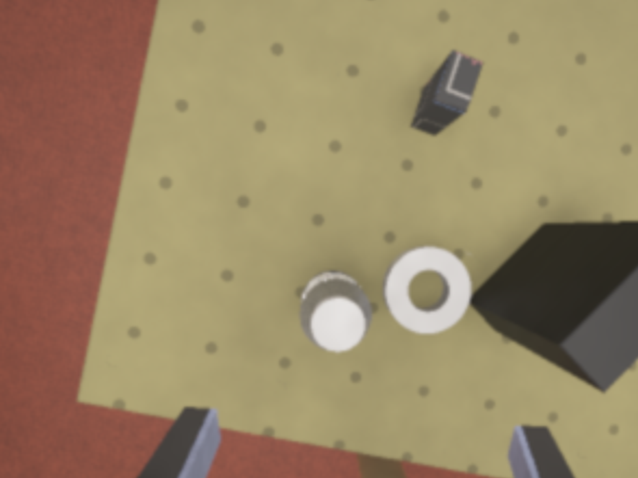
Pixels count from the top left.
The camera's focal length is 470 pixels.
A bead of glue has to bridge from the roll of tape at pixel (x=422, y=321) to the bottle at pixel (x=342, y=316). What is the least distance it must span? 0.017 m
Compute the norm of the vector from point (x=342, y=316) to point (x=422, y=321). 0.100 m
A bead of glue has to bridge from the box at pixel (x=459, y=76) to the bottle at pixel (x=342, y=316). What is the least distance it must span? 0.120 m
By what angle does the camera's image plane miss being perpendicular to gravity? 1 deg
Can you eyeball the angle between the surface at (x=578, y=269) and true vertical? 0 deg
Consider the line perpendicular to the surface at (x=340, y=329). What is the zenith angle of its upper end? 0 deg
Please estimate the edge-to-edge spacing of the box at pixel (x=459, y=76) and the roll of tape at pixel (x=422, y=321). 0.084 m
